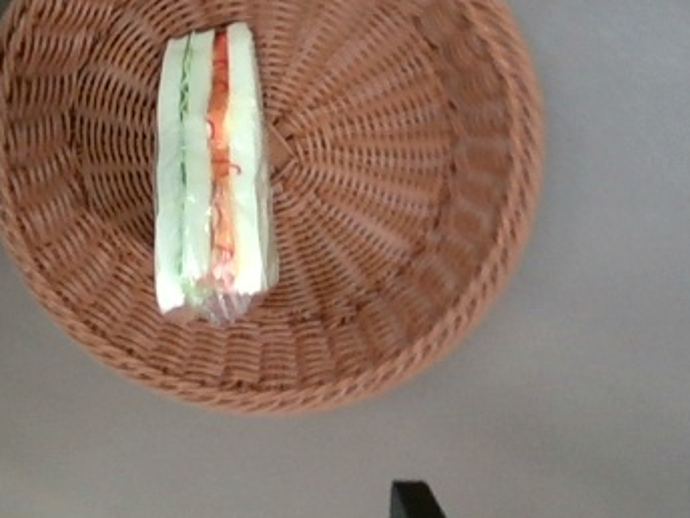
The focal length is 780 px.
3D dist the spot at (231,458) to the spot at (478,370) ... 17.4 cm
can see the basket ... Y
